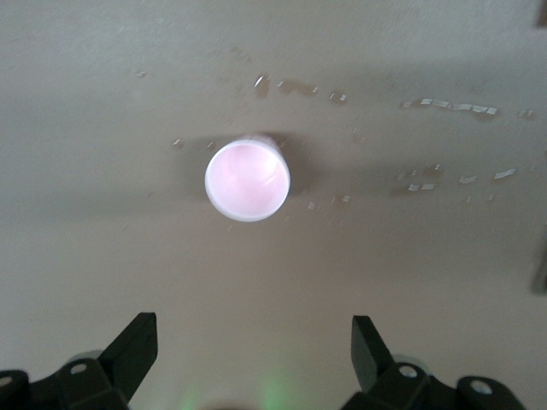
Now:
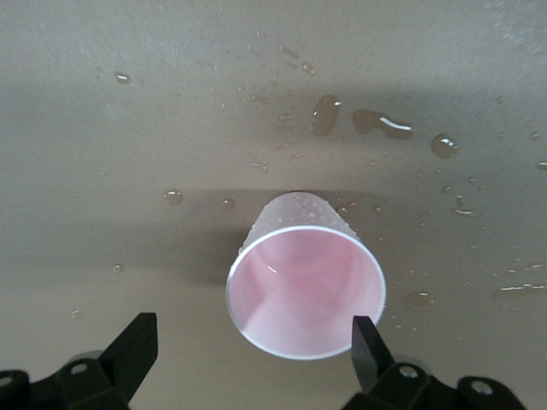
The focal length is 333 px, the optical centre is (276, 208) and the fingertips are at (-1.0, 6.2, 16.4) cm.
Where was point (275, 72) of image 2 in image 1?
[229, 62]
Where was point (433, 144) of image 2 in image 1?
[331, 98]
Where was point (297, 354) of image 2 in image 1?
[248, 214]
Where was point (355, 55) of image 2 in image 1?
[275, 47]
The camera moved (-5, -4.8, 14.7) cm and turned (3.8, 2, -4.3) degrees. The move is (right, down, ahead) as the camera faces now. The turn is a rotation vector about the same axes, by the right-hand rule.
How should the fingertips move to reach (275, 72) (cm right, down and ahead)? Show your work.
Match in image 1: (229, 62)
Lens distortion: small
With the camera's turn undone = (229, 62) rotated by (-3.8, -2, 4.3) degrees = (229, 84)
Disparity in x = 229 - 275 = -46 px
Pixels from centre = 229 - 276 = -47 px
Depth = (focal length * move right - pixels from centre * move ahead) / disparity = (333 * (-5) - (-47) * 14.7) / (-46) = (-1665 - (-690.9)) / (-46) = -974.1 / (-46) = 21.2 cm
Right of the camera = (x - centre x) * depth / focal length = (275 - 276) * 21.2 / 333 = -0.1 cm
Down from the camera = (y - centre y) * depth / focal length = (72 - 208) * 21.2 / 333 = -8.7 cm
Offset = (right, down, depth) - fingertips = (-0.1, -8.7, 21.2) - (-1.0, 6.2, 16.4) = (0.9, -14.9, 4.8) cm
Is that point where the fingertips would close? no
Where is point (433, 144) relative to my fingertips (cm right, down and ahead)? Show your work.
Match in image 1: (331, 98)
Lens distortion: small
With the camera's turn undone = (331, 98) rotated by (-3.8, -2, 4.3) degrees = (325, 126)
Disparity in x = 325 - 433 = -108 px
Pixels from centre = 325 - 276 = 49 px
Depth = (focal length * move right - pixels from centre * move ahead) / disparity = (333 * (-5) - 49 * 14.7) / (-108) = (-1665 - 720.3) / (-108) = -2385.3 / (-108) = 22.1 cm
Right of the camera = (x - centre x) * depth / focal length = (433 - 276) * 22.1 / 333 = 10.4 cm
Down from the camera = (y - centre y) * depth / focal length = (144 - 208) * 22.1 / 333 = -4.2 cm
Offset = (right, down, depth) - fingertips = (10.4, -4.2, 22.1) - (-1.0, 6.2, 16.4) = (11.4, -10.4, 5.7) cm
Is that point where the fingertips would close? no
